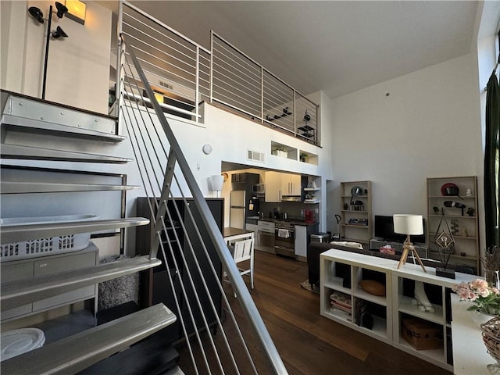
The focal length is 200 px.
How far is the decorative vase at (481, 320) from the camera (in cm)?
143.8
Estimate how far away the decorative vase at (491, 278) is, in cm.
160.2
